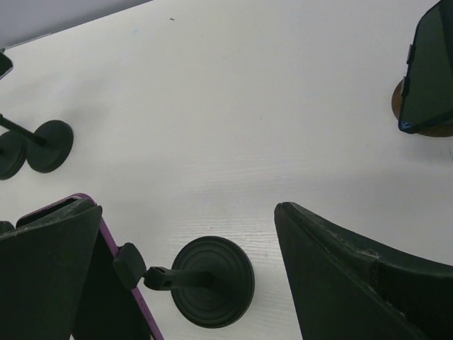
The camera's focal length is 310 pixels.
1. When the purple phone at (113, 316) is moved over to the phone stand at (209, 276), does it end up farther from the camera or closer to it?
Farther
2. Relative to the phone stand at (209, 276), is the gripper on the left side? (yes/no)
Yes
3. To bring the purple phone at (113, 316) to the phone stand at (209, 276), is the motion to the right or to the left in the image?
Right
